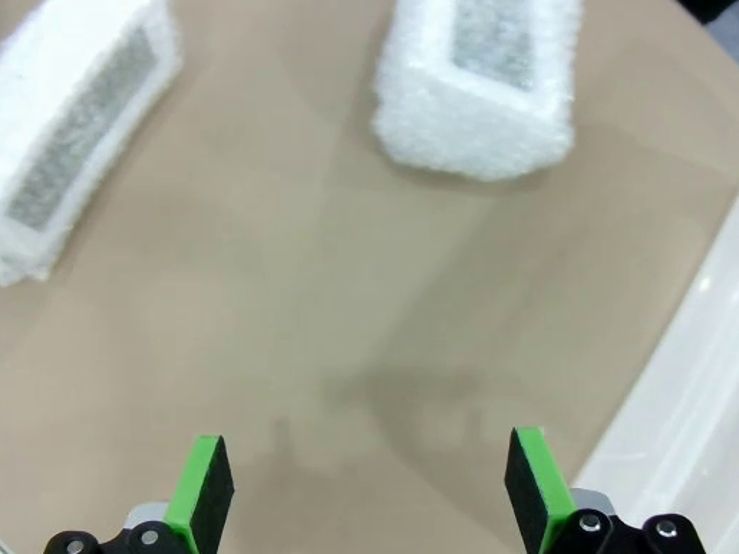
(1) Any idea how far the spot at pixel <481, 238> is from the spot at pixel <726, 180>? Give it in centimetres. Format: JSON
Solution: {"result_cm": 20.3}
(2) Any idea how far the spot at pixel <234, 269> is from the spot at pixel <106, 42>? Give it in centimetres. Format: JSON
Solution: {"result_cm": 12.7}
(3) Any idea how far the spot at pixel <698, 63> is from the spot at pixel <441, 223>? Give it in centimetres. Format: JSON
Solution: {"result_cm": 25.8}
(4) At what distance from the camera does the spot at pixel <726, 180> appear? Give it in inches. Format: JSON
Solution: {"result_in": 12.1}
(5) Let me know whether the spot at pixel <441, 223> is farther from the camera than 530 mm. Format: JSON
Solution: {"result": false}
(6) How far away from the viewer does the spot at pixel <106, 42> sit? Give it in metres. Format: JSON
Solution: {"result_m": 0.191}
